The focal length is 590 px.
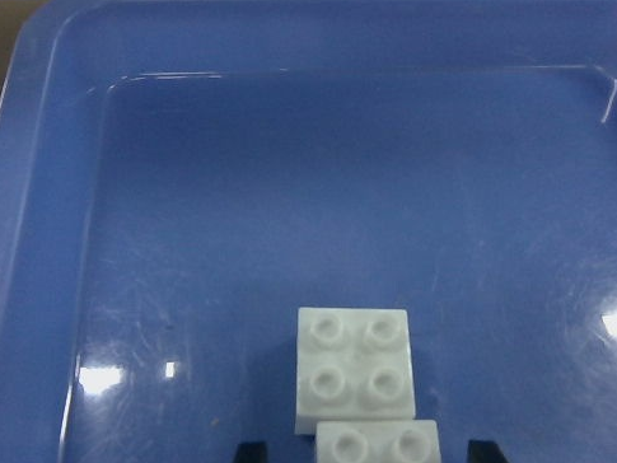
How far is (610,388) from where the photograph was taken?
0.180 meters

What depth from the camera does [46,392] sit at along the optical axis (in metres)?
0.171

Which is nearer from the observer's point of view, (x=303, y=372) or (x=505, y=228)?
(x=303, y=372)

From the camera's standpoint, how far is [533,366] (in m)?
0.184

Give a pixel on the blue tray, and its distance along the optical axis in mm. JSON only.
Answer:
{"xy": [28, 83], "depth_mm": 205}

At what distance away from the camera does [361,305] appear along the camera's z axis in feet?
0.638

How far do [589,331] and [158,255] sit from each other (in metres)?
0.147

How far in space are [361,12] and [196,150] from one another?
0.087 metres

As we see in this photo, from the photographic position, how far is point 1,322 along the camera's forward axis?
0.159 m

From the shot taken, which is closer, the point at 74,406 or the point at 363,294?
the point at 74,406

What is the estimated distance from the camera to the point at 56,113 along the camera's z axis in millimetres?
210

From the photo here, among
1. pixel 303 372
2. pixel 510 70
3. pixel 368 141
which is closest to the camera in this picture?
pixel 303 372

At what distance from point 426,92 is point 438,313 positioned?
0.343 feet

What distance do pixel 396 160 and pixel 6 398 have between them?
154 millimetres

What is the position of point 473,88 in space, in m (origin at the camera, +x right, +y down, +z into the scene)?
(0.071, -0.062, 0.254)

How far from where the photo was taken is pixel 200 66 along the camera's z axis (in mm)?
251

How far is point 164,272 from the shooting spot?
200 mm

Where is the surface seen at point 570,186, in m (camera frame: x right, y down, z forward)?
(0.101, -0.018, 0.225)
